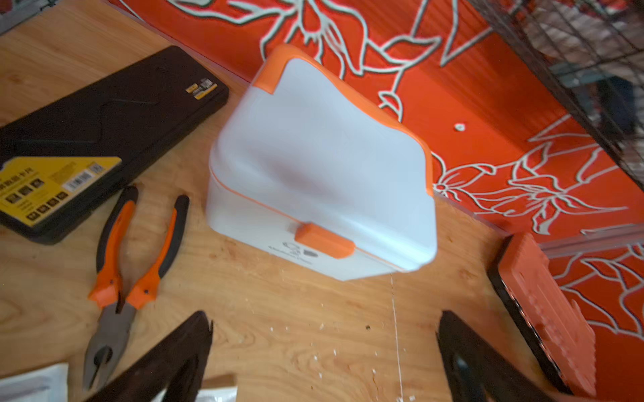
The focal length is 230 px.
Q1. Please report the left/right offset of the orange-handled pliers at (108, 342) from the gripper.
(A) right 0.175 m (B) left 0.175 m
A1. B

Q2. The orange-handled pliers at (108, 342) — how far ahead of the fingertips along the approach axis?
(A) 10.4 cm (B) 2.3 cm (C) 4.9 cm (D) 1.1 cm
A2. C

